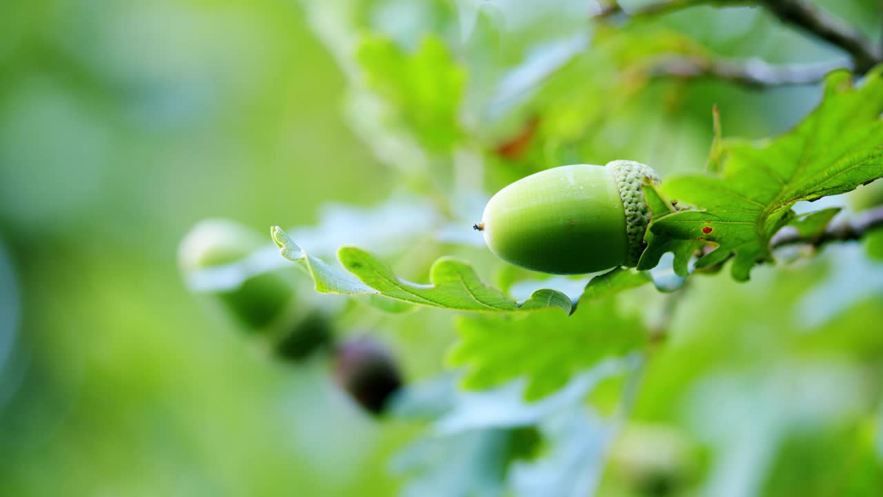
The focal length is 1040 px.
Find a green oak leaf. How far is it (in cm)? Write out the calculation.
Location: (393, 288)
Edges: (281, 255), (570, 311)
Apparent size = √((570 - 281)² + (311 - 255)²) = 294 px
Real size ≈ 4.7 cm
Distance from the camera = focal length · real size / apparent size = 1040 · 4.7 / 294 = 16.6 cm
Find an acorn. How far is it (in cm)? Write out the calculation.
Location: (570, 219)
Edges: (477, 229), (646, 204)
Apparent size = √((646 - 477)² + (229 - 204)²) = 171 px
Real size ≈ 2.7 cm
Distance from the camera = focal length · real size / apparent size = 1040 · 2.7 / 171 = 16.4 cm
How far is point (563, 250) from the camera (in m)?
0.161
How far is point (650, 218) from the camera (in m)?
0.163
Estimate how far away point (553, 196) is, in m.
0.161
